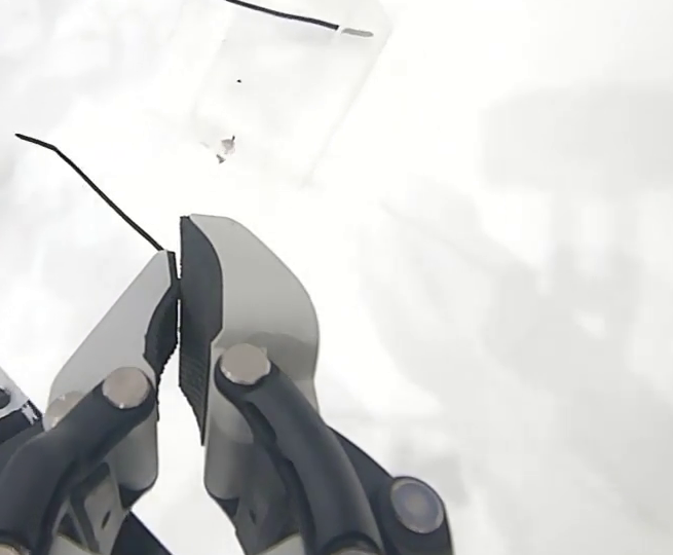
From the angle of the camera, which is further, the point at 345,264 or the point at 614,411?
the point at 345,264

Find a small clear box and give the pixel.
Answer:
[276,77]

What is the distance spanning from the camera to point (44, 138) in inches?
13.08

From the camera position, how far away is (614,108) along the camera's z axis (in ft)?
0.70

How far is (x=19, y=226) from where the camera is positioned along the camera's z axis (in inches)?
13.66

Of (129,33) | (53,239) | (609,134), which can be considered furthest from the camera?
(53,239)

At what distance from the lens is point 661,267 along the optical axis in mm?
213

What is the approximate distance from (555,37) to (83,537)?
0.24 m

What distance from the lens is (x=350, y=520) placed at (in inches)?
2.75

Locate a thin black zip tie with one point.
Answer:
[112,205]

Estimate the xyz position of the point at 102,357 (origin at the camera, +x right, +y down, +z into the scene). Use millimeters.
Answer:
(-42, 16, 85)

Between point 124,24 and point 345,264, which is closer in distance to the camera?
point 345,264

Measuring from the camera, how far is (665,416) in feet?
0.71

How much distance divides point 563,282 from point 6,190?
383mm

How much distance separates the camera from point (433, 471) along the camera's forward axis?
0.818 feet

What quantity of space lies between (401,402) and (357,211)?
0.299 feet

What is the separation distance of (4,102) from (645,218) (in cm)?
42.6

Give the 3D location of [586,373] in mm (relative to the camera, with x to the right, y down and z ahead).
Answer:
(94, 37, 225)

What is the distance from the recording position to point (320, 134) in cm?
25.7
